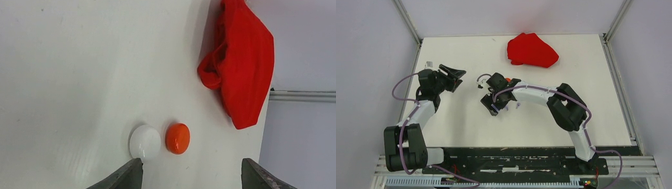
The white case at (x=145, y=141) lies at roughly 12.3 in from the camera.
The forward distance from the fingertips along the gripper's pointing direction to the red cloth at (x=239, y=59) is 11.7 in.
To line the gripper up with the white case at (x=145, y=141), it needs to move 2.3 in left.
